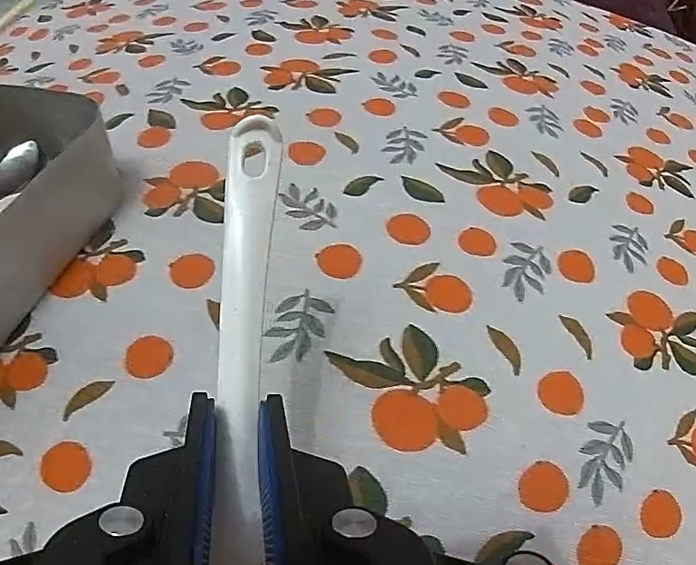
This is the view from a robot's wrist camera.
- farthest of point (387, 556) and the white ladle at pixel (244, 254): the white ladle at pixel (244, 254)
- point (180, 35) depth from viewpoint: 41.6 cm
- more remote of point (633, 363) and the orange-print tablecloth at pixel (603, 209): the orange-print tablecloth at pixel (603, 209)
